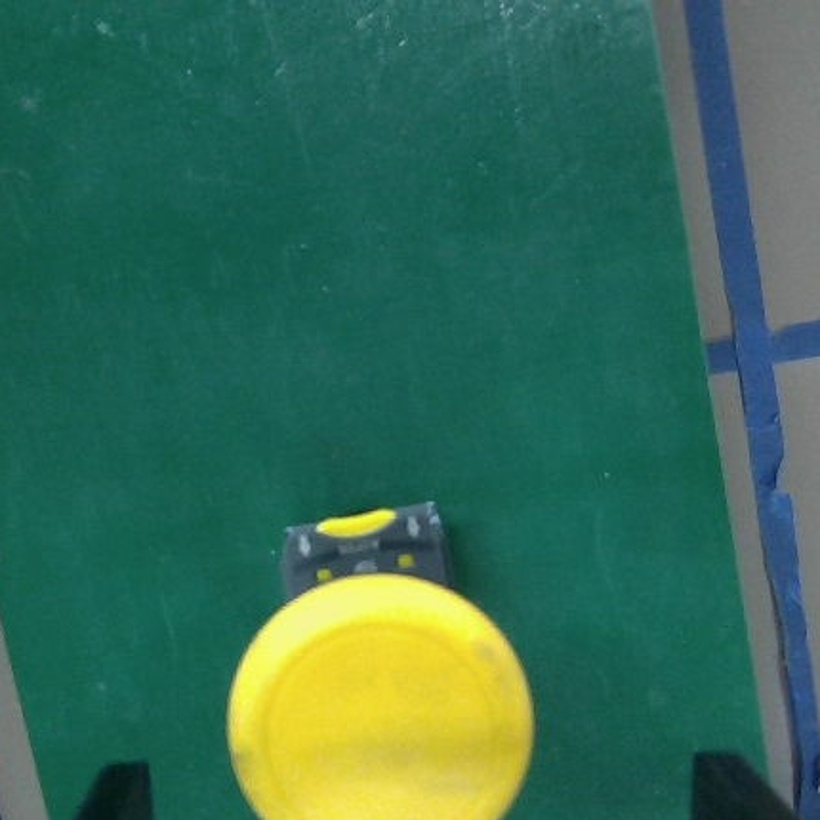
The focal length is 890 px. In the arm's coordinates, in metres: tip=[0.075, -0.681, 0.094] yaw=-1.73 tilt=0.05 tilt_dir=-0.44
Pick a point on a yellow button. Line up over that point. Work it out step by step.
Yellow button: pixel (382, 714)
Going straight down, the gripper lands at: (416, 777)
Gap right in the image ≈ -0.006 m
Gap up in the image ≈ 0.018 m
Image right, in the arm's axes = (cos(yaw), sin(yaw)) = (cos(-1.73), sin(-1.73)) = (-0.159, -0.987)
Image up, in the arm's axes = (-sin(yaw), cos(yaw)) = (0.987, -0.159)
Move = gap right * image right + gap up * image up = -0.006 * (-0.159, -0.987) + 0.018 * (0.987, -0.159) = (0.019, 0.003) m
New position = tip + move = (0.075, -0.681) + (0.019, 0.003) = (0.094, -0.678) m
Length of the move = sqrt(0.019^2 + 0.003^2) = 0.019 m
Lined up before the move (within 0.02 m)? 0.019 < 0.02, so yes
